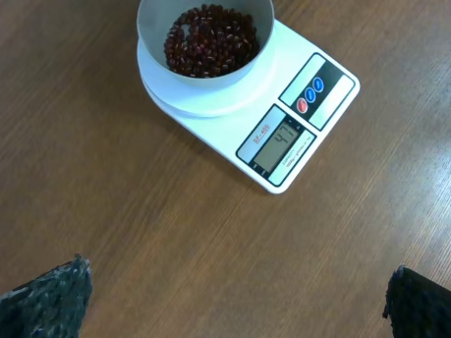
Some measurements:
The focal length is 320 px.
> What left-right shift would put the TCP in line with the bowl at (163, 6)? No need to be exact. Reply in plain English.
Compared with the fingertips, the bowl at (163, 6) sits off to the side by 77 millimetres to the left.
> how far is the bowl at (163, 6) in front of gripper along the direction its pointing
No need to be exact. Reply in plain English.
The bowl at (163, 6) lies ahead of the gripper tips, along the gripper axis, by 271 millimetres.
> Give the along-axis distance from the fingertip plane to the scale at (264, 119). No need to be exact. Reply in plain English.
The remaining forward travel before the fingers are even with the scale at (264, 119) is 244 millimetres.
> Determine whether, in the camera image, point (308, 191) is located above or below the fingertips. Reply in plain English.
Point (308, 191) appears above the fingertips in the camera image.
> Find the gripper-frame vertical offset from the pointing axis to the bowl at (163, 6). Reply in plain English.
For the arm to point straight at the bowl at (163, 6), its up/down shift in the gripper's own frame is 79 millimetres up.
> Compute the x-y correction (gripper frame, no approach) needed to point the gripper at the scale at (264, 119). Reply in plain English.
The alignment correction needed for the scale at (264, 119) in gripper coordinates is 21 millimetres to the right and 25 millimetres down.
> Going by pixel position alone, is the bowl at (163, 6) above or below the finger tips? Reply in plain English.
The bowl at (163, 6) appears above the finger tips in the photo.
